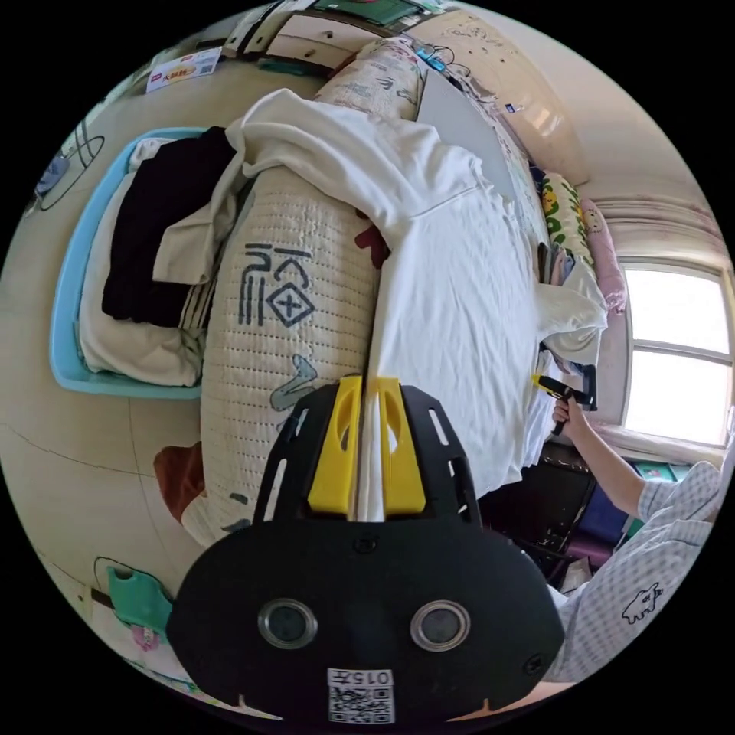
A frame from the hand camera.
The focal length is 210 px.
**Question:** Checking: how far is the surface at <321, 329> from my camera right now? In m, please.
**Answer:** Roughly 0.160 m

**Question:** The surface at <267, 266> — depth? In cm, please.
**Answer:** Roughly 14.1 cm

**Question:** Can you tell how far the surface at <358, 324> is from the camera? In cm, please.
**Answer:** Roughly 17.6 cm

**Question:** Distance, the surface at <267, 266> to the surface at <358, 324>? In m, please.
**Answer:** Roughly 0.087 m

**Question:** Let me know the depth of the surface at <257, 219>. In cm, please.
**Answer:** Roughly 13.7 cm

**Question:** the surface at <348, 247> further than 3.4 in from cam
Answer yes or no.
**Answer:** Yes

